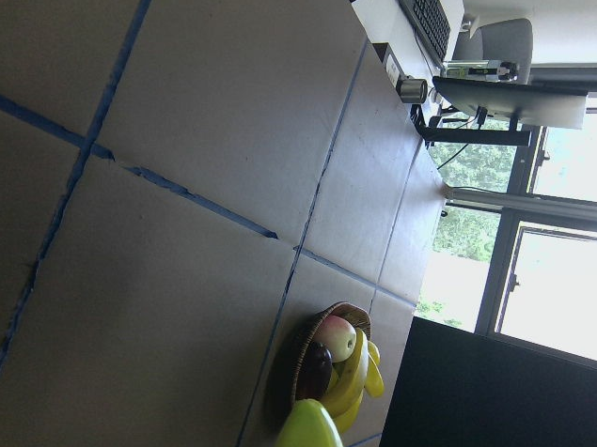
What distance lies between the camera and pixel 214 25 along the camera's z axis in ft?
1.549

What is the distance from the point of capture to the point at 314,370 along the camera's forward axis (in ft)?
2.259

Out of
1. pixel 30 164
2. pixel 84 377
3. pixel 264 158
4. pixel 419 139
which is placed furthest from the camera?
pixel 419 139

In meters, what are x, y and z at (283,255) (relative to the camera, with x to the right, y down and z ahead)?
(-0.023, 0.050, 0.671)

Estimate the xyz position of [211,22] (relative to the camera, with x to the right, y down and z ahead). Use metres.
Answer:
(-0.093, -0.215, 0.466)

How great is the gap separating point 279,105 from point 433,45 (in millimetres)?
940

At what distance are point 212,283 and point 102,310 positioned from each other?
15.0 centimetres

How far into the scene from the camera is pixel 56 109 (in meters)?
0.349

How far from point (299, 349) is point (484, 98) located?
0.771 m

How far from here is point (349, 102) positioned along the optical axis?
0.762 meters

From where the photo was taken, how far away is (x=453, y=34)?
1513 mm

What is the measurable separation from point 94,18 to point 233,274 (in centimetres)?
33.0

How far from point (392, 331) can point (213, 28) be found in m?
0.971

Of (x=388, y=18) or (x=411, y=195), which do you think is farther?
(x=411, y=195)

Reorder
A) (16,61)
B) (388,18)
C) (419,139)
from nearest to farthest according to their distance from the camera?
(16,61)
(388,18)
(419,139)

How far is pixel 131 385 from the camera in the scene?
0.463m

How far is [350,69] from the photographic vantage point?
0.743m

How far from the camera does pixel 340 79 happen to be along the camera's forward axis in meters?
0.721

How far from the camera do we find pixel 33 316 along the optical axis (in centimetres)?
36.2

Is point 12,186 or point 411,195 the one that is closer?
point 12,186

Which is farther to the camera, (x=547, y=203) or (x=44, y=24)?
(x=547, y=203)

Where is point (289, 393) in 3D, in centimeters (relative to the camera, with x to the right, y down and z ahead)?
(-1.5, 26.9, 69.1)

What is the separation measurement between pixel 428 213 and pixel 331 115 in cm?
69.4
